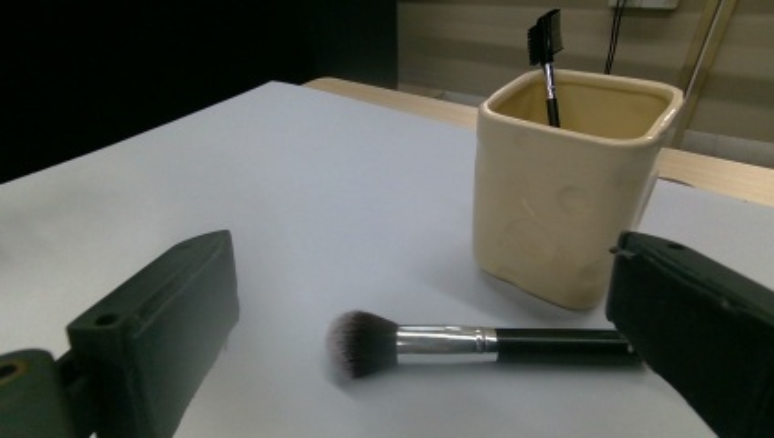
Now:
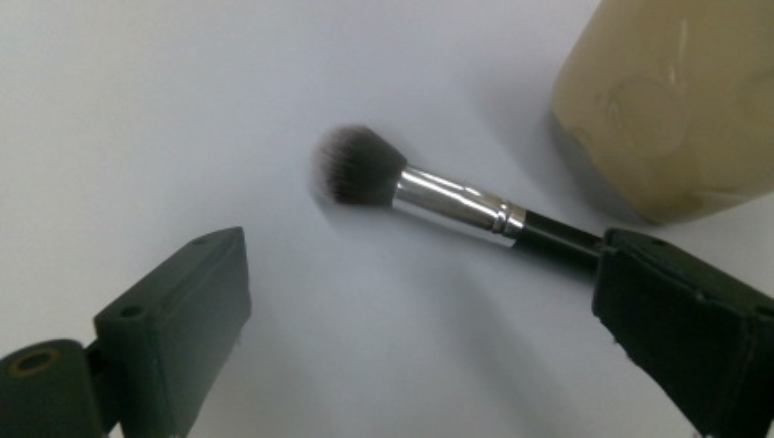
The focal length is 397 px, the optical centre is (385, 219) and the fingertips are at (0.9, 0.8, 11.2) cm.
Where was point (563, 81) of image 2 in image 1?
[476, 244]
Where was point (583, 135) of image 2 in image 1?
[505, 271]
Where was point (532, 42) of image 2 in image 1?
[447, 236]
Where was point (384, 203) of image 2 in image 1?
[391, 363]
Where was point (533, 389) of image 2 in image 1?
out of view
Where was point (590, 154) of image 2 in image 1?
[516, 282]
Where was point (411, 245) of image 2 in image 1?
[423, 391]
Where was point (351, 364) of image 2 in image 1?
out of view
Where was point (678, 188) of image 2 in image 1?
[574, 274]
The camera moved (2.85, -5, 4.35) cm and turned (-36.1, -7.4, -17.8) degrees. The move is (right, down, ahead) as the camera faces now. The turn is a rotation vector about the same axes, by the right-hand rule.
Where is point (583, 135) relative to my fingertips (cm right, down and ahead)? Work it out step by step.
In image 1: (505, 271)
Lens distortion: small
Without the rotation = (505, 271) rotated by (36.1, 7.4, 17.8) degrees = (597, 55)
Disparity in y = 55 − 135 = -80 px
Pixels from centre = 55 − 219 = -164 px
Depth = (focal length × move down − pixels from centre × move ahead) ÷ disparity = (397 × (-5) − (-164) × 4.35) ÷ (-80) = (-1985 − (-713.4)) ÷ (-80) = -1271.6 ÷ (-80) = 15.9 cm
Right of the camera = (x − centre x) × depth ÷ focal length = (583 − 385) × 15.9 ÷ 397 = 7.9 cm
Down from the camera = (y − centre y) × depth ÷ focal length = (135 − 219) × 15.9 ÷ 397 = -3.4 cm
Offset = (right, down, depth) − fingertips = (7.9, -3.4, 15.9) − (0.9, 0.8, 11.2) = (7.0, -4.2, 4.7) cm
Between the fingers? no
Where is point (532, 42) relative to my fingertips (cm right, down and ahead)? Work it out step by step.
In image 1: (447, 236)
Lens distortion: small
Without the rotation = (447, 236) rotated by (36.1, 7.4, 17.8) degrees = (553, -10)
Disparity in y = -10 − 42 = -52 px
Pixels from centre = -10 − 219 = -229 px
Depth = (focal length × move down − pixels from centre × move ahead) ÷ disparity = (397 × (-5) − (-229) × 4.35) ÷ (-52) = (-1985 − (-996.15)) ÷ (-52) = -988.85 ÷ (-52) = 19.0 cm
Right of the camera = (x − centre x) × depth ÷ focal length = (532 − 385) × 19.0 ÷ 397 = 7.0 cm
Down from the camera = (y − centre y) × depth ÷ focal length = (42 − 219) × 19.0 ÷ 397 = -8.5 cm
Offset = (right, down, depth) − fingertips = (7.0, -8.5, 19.0) − (0.9, 0.8, 11.2) = (6.1, -9.3, 7.8) cm
Between the fingers? no
